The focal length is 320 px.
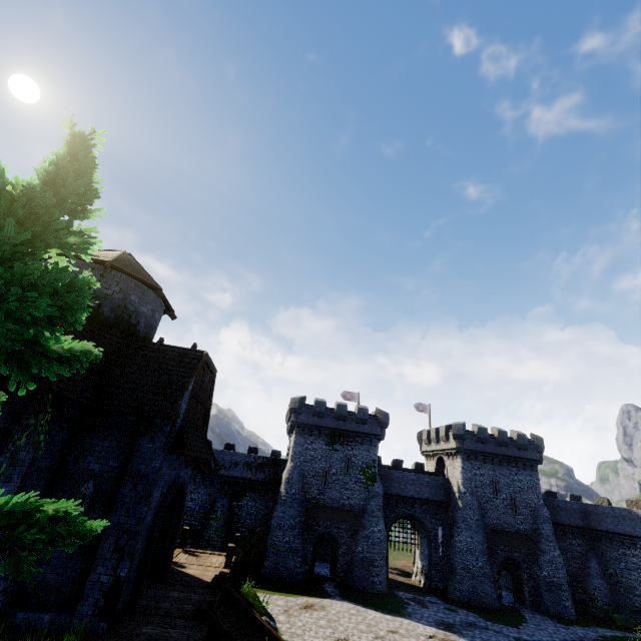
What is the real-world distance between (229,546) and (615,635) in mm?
36713

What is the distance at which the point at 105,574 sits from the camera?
9484mm

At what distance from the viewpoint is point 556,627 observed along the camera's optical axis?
28.3 metres

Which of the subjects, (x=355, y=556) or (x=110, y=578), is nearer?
(x=110, y=578)

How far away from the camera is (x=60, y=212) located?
14.7 feet

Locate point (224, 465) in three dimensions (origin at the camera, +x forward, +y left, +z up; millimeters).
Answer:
(36281, 10828, -16383)

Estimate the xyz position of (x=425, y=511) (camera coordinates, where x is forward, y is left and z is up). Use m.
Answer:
(37.88, -12.37, -22.55)

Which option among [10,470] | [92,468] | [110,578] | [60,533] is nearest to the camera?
[60,533]

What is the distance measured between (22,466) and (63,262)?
7040mm

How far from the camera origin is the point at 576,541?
37.2m

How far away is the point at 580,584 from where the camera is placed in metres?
35.5

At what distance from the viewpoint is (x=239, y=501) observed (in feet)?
116

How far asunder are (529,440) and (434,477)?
1261 cm

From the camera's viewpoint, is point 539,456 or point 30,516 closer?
point 30,516

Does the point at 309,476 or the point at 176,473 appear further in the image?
the point at 309,476

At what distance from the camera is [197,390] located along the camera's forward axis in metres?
13.9

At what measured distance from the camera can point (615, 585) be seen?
3434 centimetres

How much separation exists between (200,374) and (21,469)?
6493 millimetres

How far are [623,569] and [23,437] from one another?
175 ft

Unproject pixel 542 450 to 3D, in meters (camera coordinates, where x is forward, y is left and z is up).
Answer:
(38.66, -26.76, -15.64)

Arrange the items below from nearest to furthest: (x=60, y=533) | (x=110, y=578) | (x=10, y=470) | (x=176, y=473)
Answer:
(x=60, y=533)
(x=10, y=470)
(x=110, y=578)
(x=176, y=473)

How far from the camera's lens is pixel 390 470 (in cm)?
3875

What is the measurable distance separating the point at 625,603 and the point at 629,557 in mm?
4413
